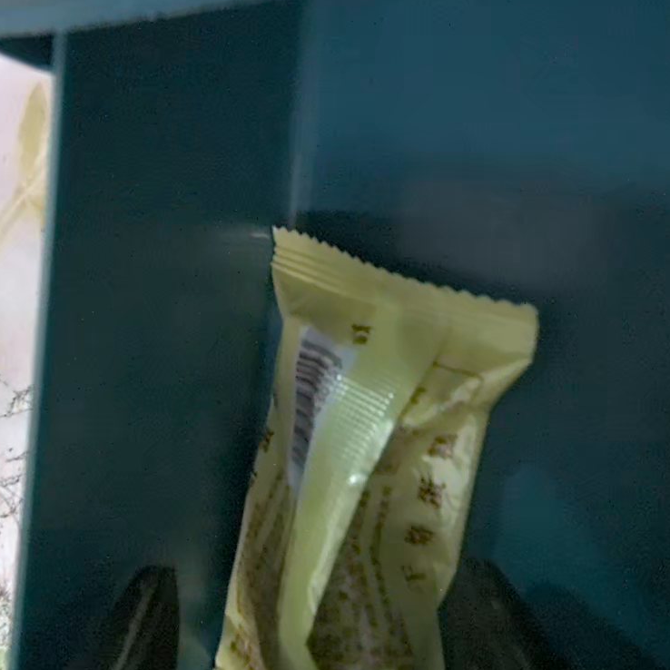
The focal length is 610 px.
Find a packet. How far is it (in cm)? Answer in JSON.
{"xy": [399, 360], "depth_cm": 9.6}
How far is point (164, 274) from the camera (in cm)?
9.8
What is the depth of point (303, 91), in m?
0.13
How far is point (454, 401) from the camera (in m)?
0.09
